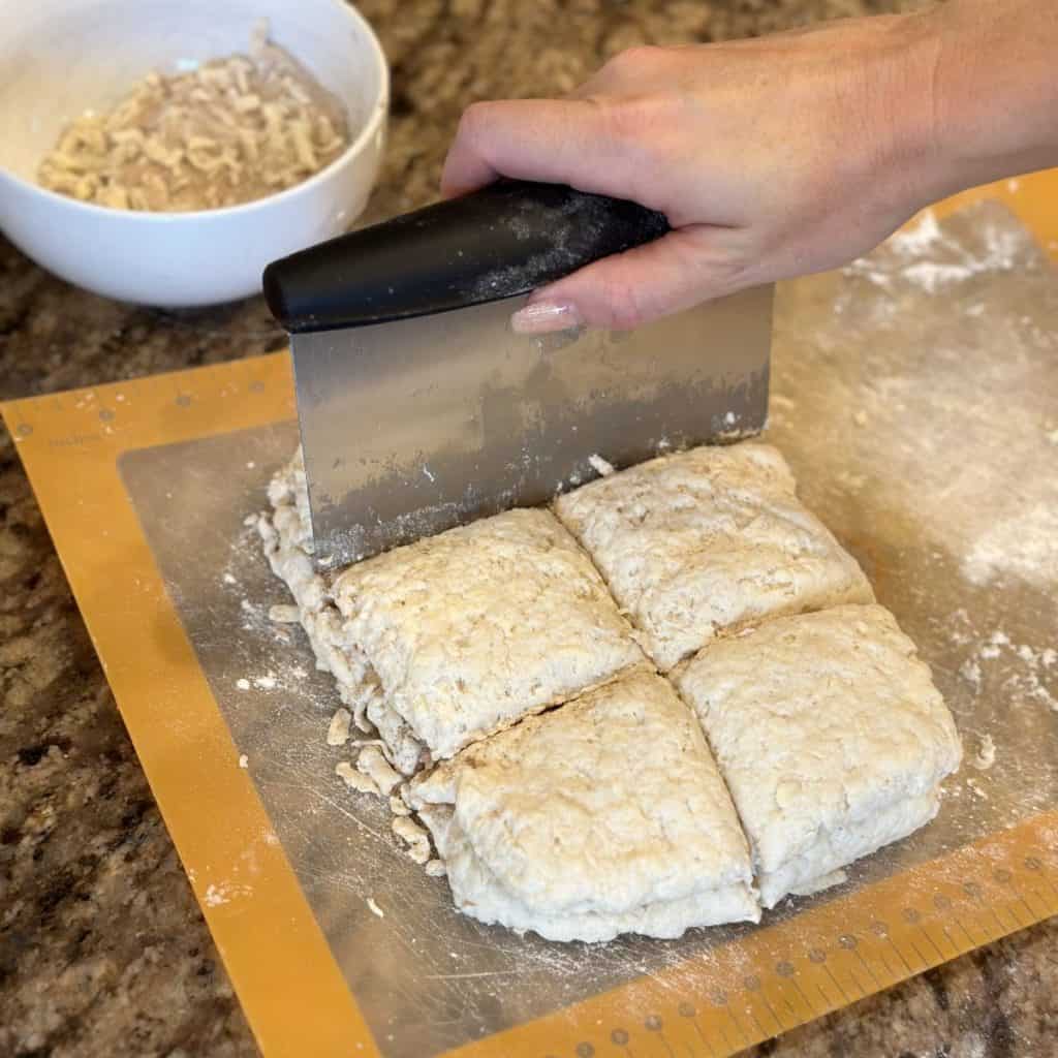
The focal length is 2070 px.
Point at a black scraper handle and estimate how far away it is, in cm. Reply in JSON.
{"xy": [454, 256], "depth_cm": 59.3}
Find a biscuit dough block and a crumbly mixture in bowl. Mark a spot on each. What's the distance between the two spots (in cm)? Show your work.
Biscuit dough block: pixel (593, 821), depth ≈ 58.9 cm
Crumbly mixture in bowl: pixel (204, 135), depth ≈ 76.8 cm
Difference across the image ≈ 26.7 cm
Depth difference = 76.8 - 58.9 = 17.9 cm
Total distance = sqrt(difference across the image^2 + depth difference^2) = sqrt(26.7^2 + 17.9^2) = 32.1 cm
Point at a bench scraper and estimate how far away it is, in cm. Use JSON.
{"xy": [484, 383], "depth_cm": 65.0}
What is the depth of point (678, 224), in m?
0.61
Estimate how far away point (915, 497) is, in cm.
73.9
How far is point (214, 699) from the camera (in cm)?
64.7
